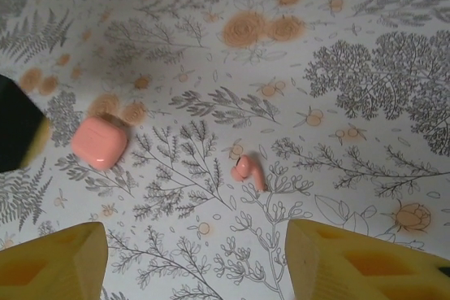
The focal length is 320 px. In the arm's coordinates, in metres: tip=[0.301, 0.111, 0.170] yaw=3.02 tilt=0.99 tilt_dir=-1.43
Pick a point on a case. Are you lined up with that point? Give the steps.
Case: at (98, 141)
Spot straight below the gripper: (277, 265)
Error right in the picture ≈ -0.151 m
Error up in the picture ≈ 0.113 m
Picture right, in the arm's axes = (cos(yaw), sin(yaw)) = (cos(3.02), sin(3.02)) = (-0.993, 0.121)
Picture up, in the arm's axes = (-sin(yaw), cos(yaw)) = (-0.121, -0.993)
Move = error right × picture right + error up × picture up = -0.151 × (-0.993, 0.121) + 0.113 × (-0.121, -0.993) = (0.136, -0.130) m
New position = tip + move = (0.301, 0.111) + (0.136, -0.130) = (0.437, -0.019) m
Length of the move = √(0.136² + (-0.130)²) = 0.188 m
Lined up (within 0.02 m)? 0.188 ≥ 0.02, so no
